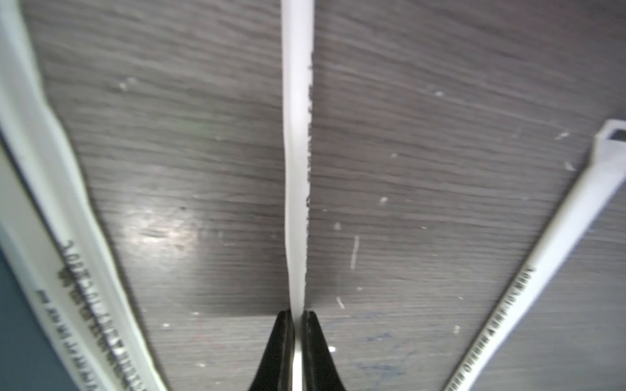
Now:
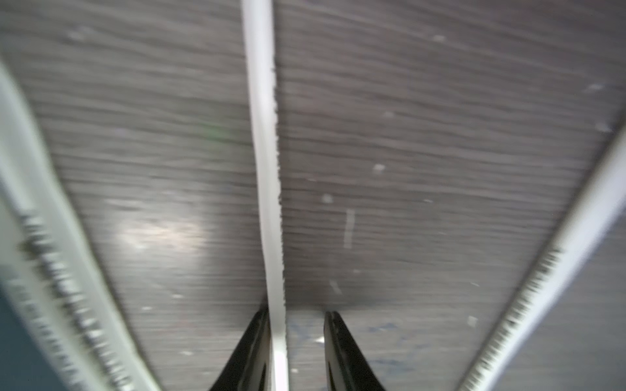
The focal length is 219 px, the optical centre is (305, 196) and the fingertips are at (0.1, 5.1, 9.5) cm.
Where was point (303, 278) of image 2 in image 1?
[312, 295]
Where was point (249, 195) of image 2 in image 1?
[268, 224]
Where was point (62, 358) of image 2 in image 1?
[87, 374]
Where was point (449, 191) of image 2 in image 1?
[441, 220]
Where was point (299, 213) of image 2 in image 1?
[312, 238]
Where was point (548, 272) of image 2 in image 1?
[521, 288]
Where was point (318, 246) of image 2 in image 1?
[327, 267]
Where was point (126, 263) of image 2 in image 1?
[150, 284]
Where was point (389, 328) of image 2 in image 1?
[385, 337]
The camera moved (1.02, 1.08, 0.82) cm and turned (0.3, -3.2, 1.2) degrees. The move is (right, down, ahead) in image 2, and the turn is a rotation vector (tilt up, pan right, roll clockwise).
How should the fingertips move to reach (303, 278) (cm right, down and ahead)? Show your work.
Match in image 1: (312, 295)
Lens distortion: small
With the camera's turn undone = (312, 295) rotated by (-0.3, 3.2, -1.2) degrees = (326, 296)
Parallax in x = 326 - 303 = 23 px
Pixels from centre = 326 - 305 = 21 px
Depth = (focal length * move right - pixels from centre * move ahead) / parallax = (219 * 1.02 - 21 * 0.82) / 23 = (223.38 - 17.22) / 23 = 206.16 / 23 = 9.0 cm
Right of the camera: about -0.1 cm
Down from the camera: about 3.1 cm
From the fingertips = (right, down, depth) - fingertips = (-0.1, 3.1, 9.0) - (0.1, 5.1, 9.5) = (-0.2, -2.0, -0.5) cm
Would closing now pinch that exact spot? no
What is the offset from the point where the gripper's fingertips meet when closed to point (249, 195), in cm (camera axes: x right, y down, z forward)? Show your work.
Match in image 1: (268, 224)
Lens distortion: small
With the camera's turn undone = (268, 224) rotated by (-0.3, 3.2, -1.2) degrees = (281, 226)
Parallax in x = 281 - 249 = 32 px
Pixels from centre = 281 - 305 = -24 px
Depth = (focal length * move right - pixels from centre * move ahead) / parallax = (219 * 1.02 - (-24) * 0.82) / 32 = (223.38 - (-19.68)) / 32 = 243.06 / 32 = 7.6 cm
Right of the camera = (x - centre x) * depth / focal length = (249 - 305) * 7.6 / 219 = -1.9 cm
Down from the camera = (y - centre y) * depth / focal length = (195 - 196) * 7.6 / 219 = 0.0 cm
From the fingertips = (right, down, depth) - fingertips = (-1.9, 0.0, 7.6) - (0.1, 5.1, 9.5) = (-2.0, -5.1, -1.9) cm
Would closing now pinch that exact spot? no
